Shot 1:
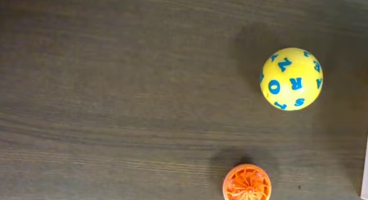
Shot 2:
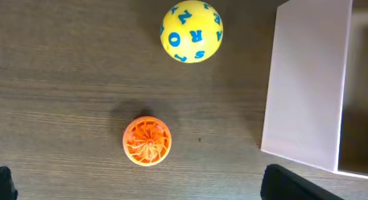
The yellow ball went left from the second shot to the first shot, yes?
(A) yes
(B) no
B
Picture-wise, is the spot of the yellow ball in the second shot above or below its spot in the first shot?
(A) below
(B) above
B
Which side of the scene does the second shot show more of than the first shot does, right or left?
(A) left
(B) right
B
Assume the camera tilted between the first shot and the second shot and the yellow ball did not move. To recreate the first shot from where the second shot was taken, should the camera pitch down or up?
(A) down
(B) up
B
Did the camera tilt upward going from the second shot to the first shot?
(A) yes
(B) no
A
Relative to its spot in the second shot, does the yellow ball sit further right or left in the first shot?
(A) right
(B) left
A
